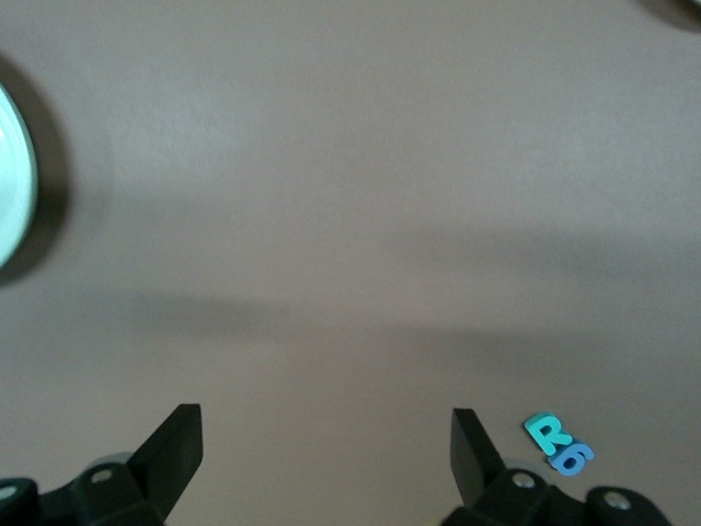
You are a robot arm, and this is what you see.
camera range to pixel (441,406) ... 36 cm
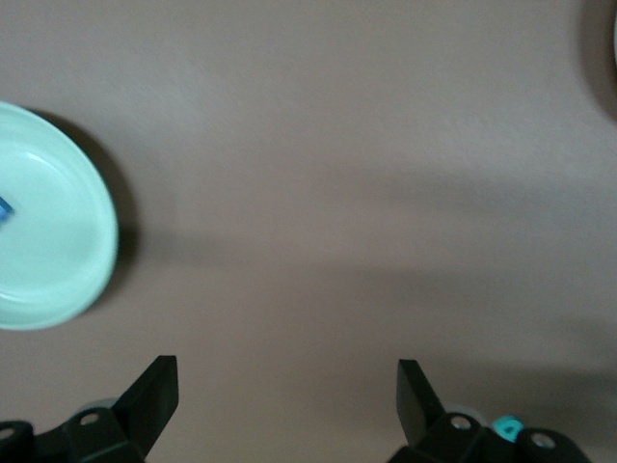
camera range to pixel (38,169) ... 33 cm
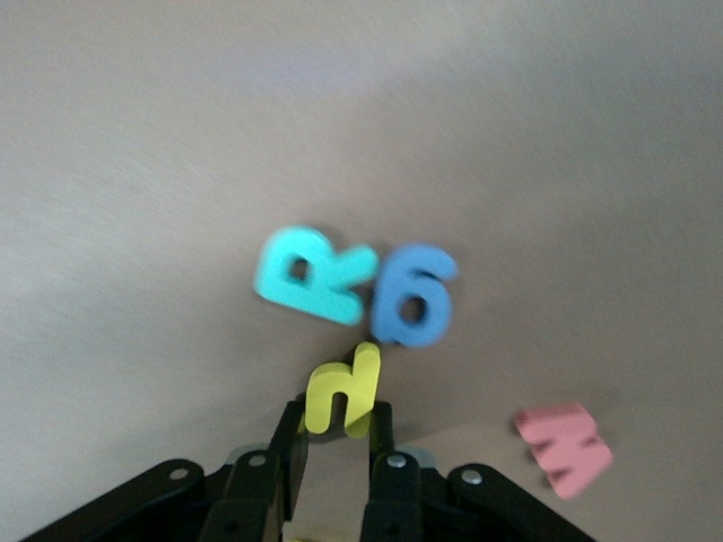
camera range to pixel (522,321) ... 15 cm
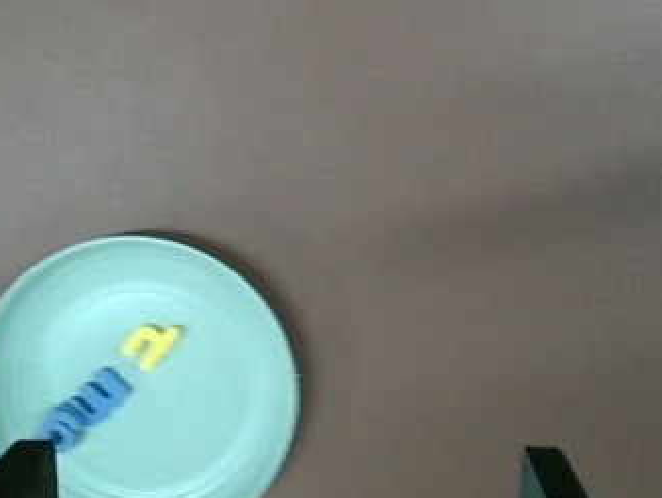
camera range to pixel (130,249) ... 49 cm
